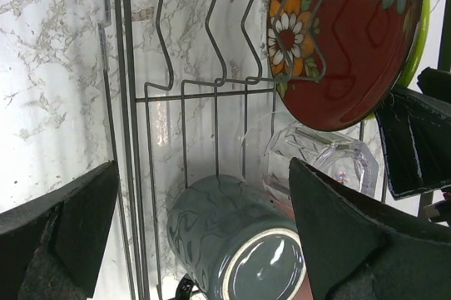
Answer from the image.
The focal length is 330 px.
Question: What distance is the dish rack at (x=152, y=277) from the robot's fingertips? I need it in centimeters. Tell me briefly.
Answer: The dish rack at (x=152, y=277) lies roughly 21.8 centimetres from the fingertips.

Question: What distance is the red patterned plate at (x=363, y=27) from the robot's fingertips? I need it in centimeters. Tell me briefly.
Answer: The red patterned plate at (x=363, y=27) lies roughly 16.1 centimetres from the fingertips.

Question: What distance is the mug at (x=235, y=243) from the robot's fingertips? I need it in centimeters. Tell me briefly.
Answer: The mug at (x=235, y=243) lies roughly 8.5 centimetres from the fingertips.

